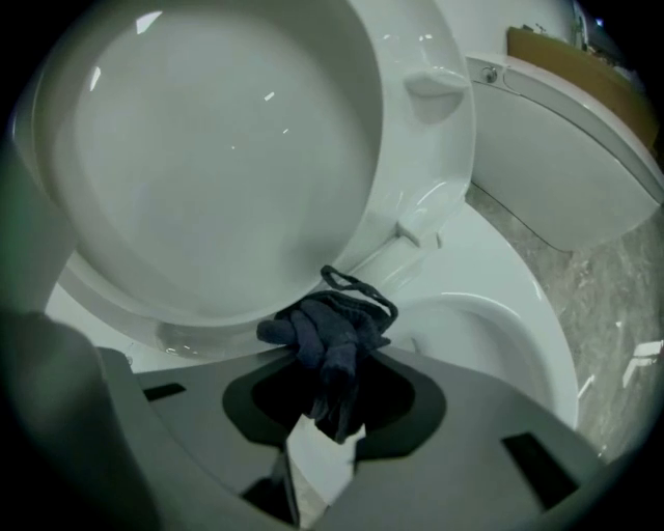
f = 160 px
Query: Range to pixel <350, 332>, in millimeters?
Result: I'd say 95 mm.
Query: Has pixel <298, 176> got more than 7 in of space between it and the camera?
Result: No
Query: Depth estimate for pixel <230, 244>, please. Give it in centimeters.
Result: Around 12.0 cm.
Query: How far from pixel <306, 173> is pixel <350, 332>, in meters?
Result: Best guess: 0.120 m.
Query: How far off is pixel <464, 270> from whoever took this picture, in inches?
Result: I'd estimate 4.4 in.
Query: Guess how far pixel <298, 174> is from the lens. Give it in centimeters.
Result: 11.0 cm, roughly.
